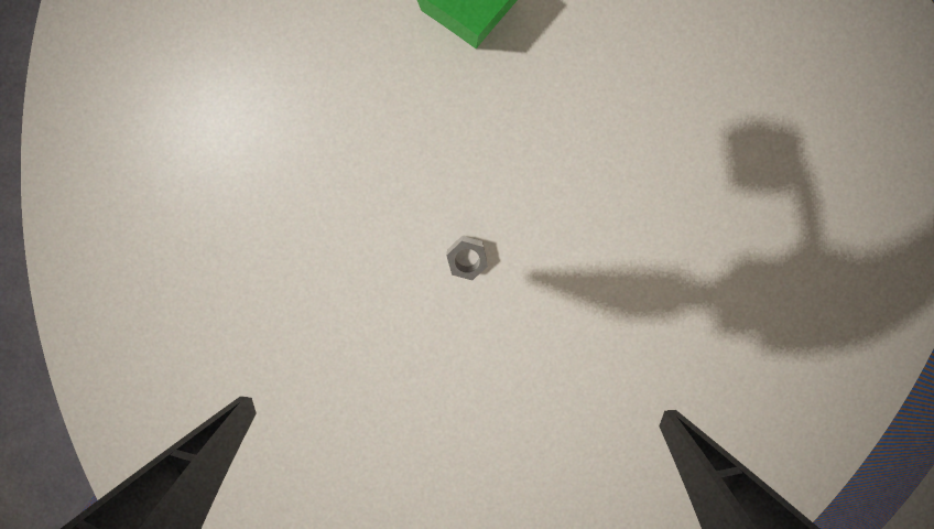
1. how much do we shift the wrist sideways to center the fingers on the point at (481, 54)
Around 0.8 centimeters right.
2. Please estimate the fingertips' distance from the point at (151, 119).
20.6 centimeters from the fingertips.
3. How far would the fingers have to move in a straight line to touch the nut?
approx 10.5 centimeters
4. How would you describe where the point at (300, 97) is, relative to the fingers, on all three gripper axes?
Looks like 7.1 centimeters left, 7.4 centimeters up and 10.9 centimeters forward.
